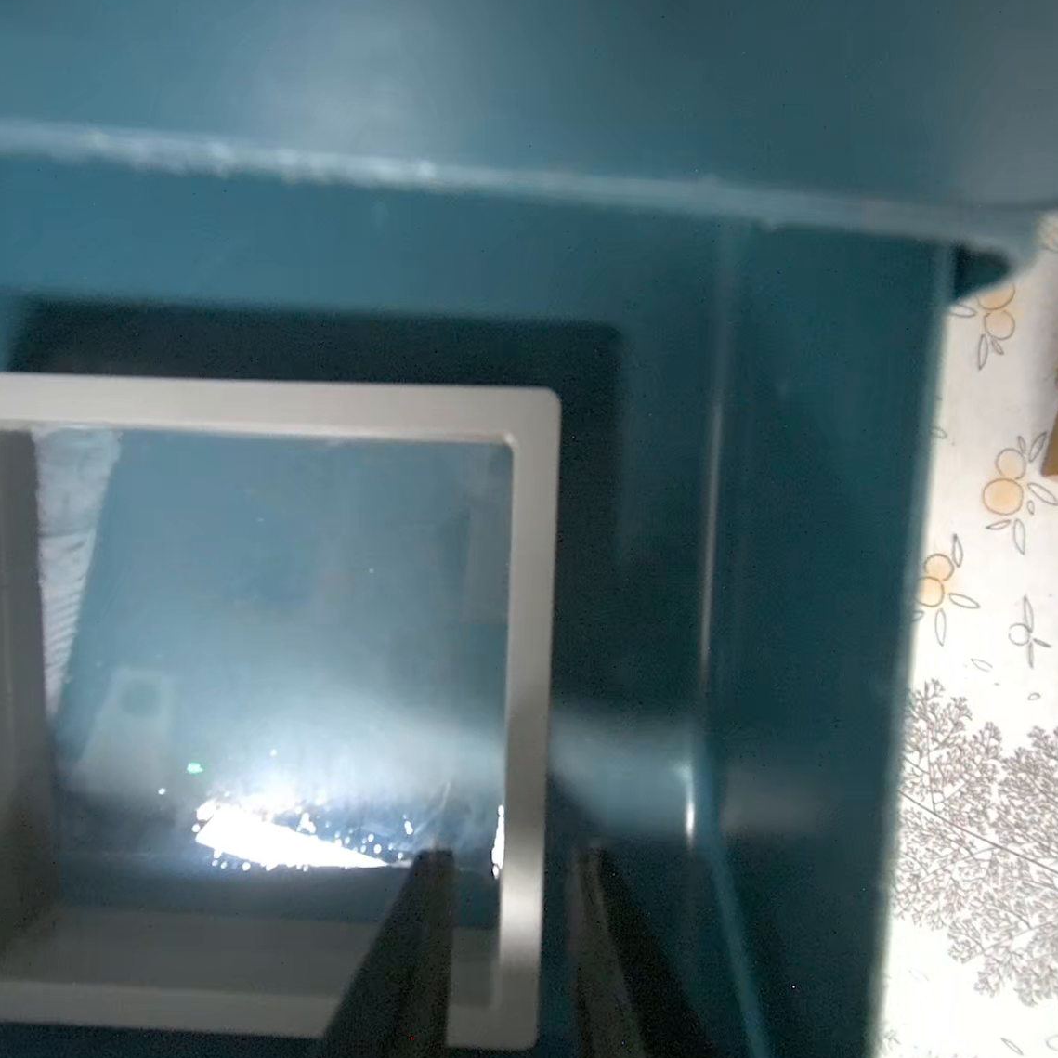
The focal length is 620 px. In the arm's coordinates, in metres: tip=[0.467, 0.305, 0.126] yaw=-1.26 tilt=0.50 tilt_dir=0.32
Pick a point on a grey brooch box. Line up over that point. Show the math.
Grey brooch box: pixel (234, 705)
Spot straight below the gripper: (514, 843)
Error right in the picture ~ -0.056 m
Error up in the picture ~ 0.018 m
Picture right, in the arm's axes = (cos(yaw), sin(yaw)) = (cos(-1.26), sin(-1.26)) = (0.306, -0.952)
Picture up, in the arm's axes = (-sin(yaw), cos(yaw)) = (0.952, 0.306)
Move = error right * picture right + error up * picture up = -0.056 * (0.306, -0.952) + 0.018 * (0.952, 0.306) = (0.000, 0.059) m
New position = tip + move = (0.467, 0.305) + (0.000, 0.059) = (0.467, 0.364) m
Length of the move = sqrt(0.000**2 + 0.059**2) = 0.059 m
Lined up before moving (within 0.02 m)? 0.059 >= 0.02, so no
